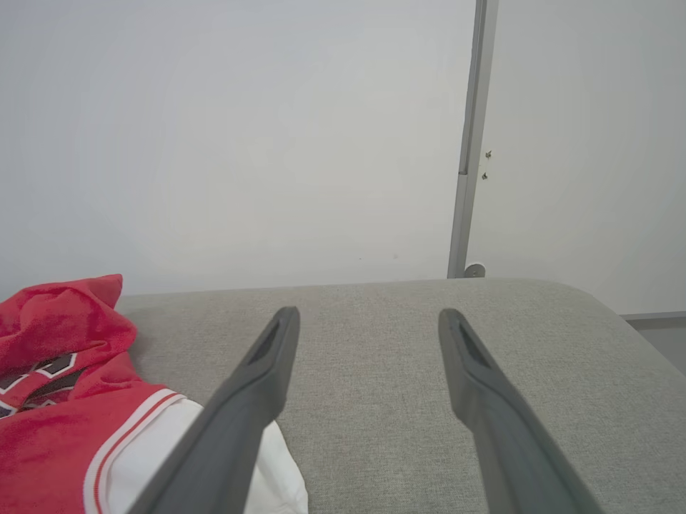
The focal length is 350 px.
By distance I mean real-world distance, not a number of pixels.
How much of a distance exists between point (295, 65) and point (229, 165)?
178 mm

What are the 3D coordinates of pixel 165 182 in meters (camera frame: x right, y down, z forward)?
(-0.274, -0.116, 0.562)

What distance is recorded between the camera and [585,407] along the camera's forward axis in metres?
0.27

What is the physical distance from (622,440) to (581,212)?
0.55m

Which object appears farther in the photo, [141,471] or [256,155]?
[256,155]

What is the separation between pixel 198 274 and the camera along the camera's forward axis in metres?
0.64

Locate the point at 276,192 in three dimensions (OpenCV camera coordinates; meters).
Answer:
(-0.106, -0.103, 0.575)

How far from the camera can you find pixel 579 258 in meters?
0.72

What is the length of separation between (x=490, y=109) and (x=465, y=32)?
13.5 centimetres

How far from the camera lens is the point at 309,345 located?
34.8cm

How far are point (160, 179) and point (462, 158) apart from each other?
1.590ft

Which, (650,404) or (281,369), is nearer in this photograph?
(281,369)

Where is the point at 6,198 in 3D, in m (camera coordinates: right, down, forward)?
(-0.528, -0.093, 0.565)

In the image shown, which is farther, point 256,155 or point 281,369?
point 256,155

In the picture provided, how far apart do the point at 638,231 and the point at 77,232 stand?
1054 millimetres

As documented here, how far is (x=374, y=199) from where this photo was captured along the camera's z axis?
58.5 centimetres

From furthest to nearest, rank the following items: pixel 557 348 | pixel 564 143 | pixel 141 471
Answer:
pixel 564 143 > pixel 557 348 > pixel 141 471

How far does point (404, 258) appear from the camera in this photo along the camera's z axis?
634mm

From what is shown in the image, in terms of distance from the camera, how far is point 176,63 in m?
0.49

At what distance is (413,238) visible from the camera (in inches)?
24.32

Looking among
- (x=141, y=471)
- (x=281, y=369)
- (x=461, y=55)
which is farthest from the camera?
(x=461, y=55)

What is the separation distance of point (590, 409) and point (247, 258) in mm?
522

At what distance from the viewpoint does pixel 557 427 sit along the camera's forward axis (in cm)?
25.7
